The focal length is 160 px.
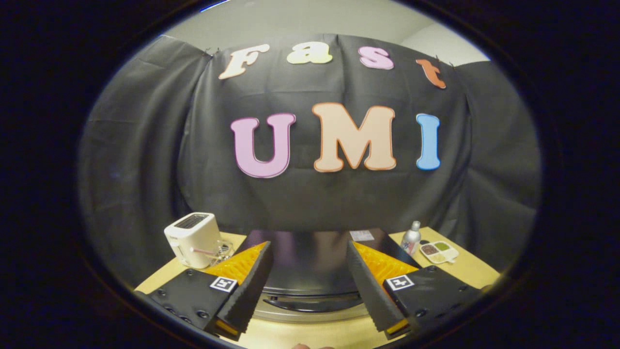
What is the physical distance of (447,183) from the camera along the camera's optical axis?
62.3 cm

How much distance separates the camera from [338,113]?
57.1cm

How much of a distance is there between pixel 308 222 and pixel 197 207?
0.621 m

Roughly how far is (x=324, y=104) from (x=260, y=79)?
341mm

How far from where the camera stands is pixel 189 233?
0.314m

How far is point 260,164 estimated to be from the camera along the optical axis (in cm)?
62.2

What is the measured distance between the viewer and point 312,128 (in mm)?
588

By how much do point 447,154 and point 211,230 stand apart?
43.62 inches

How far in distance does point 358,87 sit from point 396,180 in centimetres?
48.9

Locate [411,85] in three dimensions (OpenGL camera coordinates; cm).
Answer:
(48.9, 54.1, -52.9)

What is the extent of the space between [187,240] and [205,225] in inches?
4.14

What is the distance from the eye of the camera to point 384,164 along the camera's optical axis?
61.0 cm

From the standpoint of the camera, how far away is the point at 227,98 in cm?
57.2

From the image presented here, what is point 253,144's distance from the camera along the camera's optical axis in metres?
0.610

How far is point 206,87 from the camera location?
0.559 m

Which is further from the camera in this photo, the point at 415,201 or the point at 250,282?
the point at 415,201

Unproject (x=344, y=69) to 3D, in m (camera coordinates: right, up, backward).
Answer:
(0.139, 0.577, -0.534)

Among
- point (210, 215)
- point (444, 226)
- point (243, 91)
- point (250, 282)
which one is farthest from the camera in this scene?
point (444, 226)

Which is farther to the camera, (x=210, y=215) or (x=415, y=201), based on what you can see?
(x=415, y=201)

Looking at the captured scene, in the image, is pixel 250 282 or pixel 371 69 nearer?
pixel 250 282

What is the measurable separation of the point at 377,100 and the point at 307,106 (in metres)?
0.303

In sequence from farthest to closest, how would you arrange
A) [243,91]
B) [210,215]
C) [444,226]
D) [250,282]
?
[444,226], [243,91], [210,215], [250,282]

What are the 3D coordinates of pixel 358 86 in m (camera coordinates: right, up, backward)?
(0.195, 0.463, -0.548)
